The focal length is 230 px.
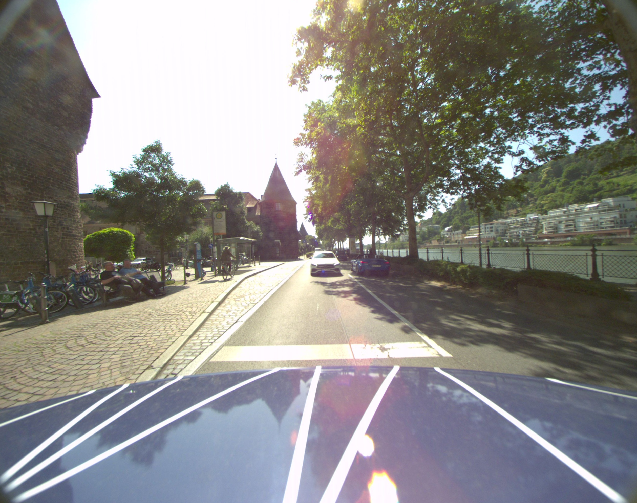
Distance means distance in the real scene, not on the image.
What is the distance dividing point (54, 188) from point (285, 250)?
109 ft

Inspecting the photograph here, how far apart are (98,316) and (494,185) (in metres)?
19.2

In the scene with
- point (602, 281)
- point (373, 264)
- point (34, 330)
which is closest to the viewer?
point (34, 330)

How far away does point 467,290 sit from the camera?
8.62 m

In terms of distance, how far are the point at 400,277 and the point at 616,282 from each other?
801 cm

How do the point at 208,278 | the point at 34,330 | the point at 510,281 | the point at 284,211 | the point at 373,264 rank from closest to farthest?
1. the point at 34,330
2. the point at 510,281
3. the point at 373,264
4. the point at 208,278
5. the point at 284,211

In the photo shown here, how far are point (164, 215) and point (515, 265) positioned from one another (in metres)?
18.3

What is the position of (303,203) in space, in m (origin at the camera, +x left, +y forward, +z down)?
(3.24, 48.03, -10.12)

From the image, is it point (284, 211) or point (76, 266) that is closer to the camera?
point (76, 266)

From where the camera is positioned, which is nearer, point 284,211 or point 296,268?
point 296,268

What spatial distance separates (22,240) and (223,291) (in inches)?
516

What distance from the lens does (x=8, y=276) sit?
1170cm

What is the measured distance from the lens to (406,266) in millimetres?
14733

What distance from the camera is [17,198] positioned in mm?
12314

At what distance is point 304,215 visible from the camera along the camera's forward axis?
4789cm

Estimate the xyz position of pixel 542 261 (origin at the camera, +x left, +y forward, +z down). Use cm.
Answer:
(-961, 989, 44)

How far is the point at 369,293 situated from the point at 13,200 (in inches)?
740

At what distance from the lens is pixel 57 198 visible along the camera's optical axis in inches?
567

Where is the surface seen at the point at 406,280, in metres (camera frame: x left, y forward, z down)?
(-4.80, 12.57, 1.58)

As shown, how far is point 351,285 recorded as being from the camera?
10729 millimetres

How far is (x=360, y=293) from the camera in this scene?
874 centimetres

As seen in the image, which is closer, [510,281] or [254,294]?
[510,281]

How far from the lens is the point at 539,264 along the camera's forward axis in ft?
33.1
